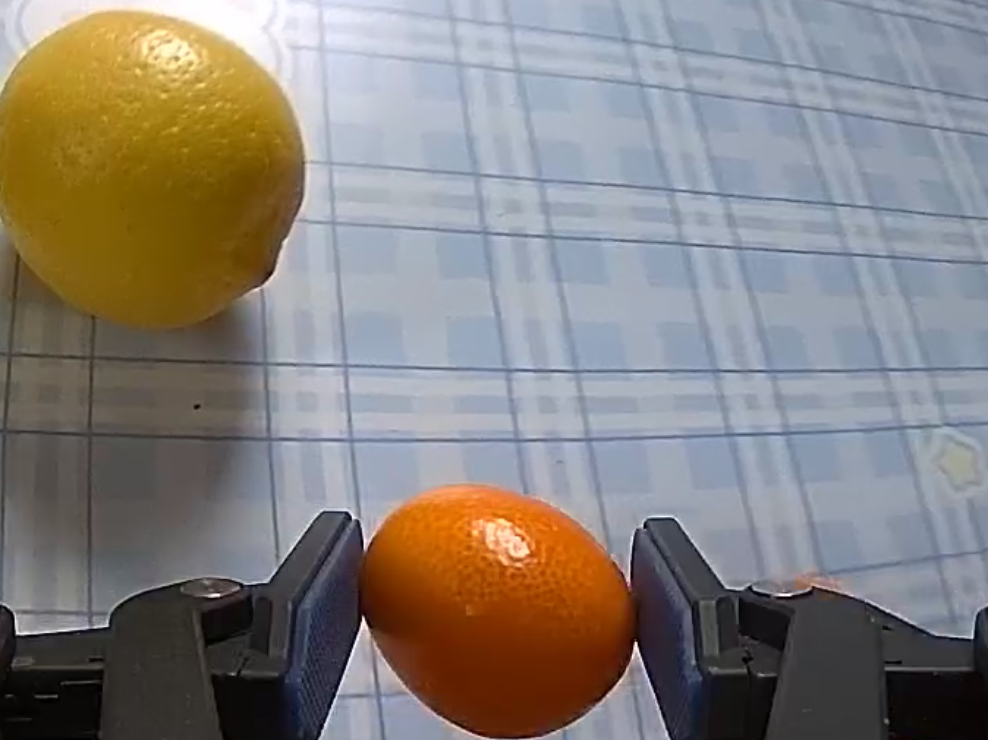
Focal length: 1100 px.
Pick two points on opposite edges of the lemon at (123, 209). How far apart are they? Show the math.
Physical span ≈ 5.5 cm
Edges: (80, 311), (203, 24)
Span in pixels = sqrt((203 - 80)^2 + (311 - 24)^2) = 312 px
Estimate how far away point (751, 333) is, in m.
0.26
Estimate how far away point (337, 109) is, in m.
0.25
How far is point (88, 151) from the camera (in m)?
0.17
